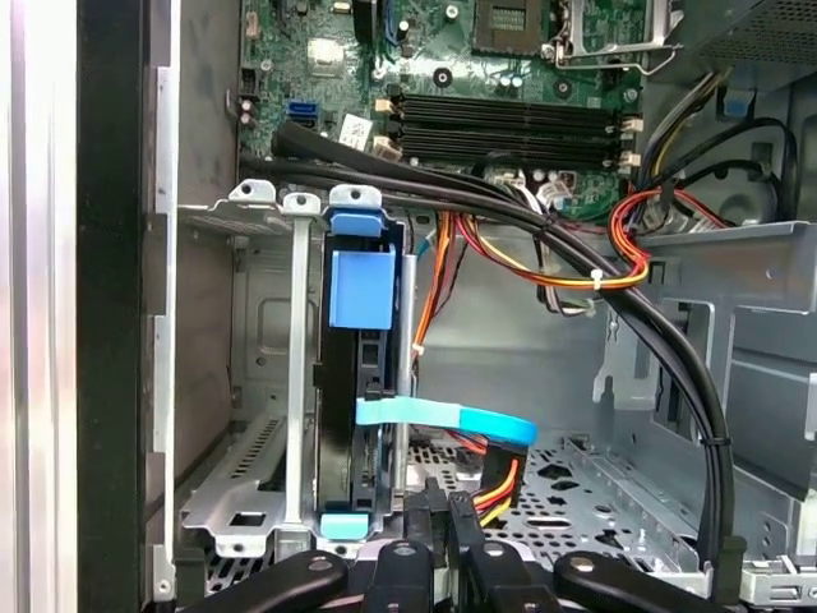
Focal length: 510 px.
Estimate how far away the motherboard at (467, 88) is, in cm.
30.4
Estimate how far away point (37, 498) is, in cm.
32.7
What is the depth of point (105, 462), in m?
0.154
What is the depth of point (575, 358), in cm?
34.4
